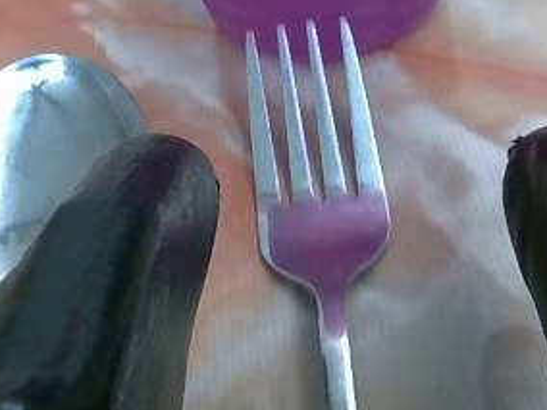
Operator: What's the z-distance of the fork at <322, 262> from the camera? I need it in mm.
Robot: 132 mm
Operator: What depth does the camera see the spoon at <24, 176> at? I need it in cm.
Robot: 13.5 cm
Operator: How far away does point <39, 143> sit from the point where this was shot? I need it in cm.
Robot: 13.7 cm
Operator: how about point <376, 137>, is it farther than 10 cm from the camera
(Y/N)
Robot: Y
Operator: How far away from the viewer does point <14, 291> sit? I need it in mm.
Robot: 66 mm
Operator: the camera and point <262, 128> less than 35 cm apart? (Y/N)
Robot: Y
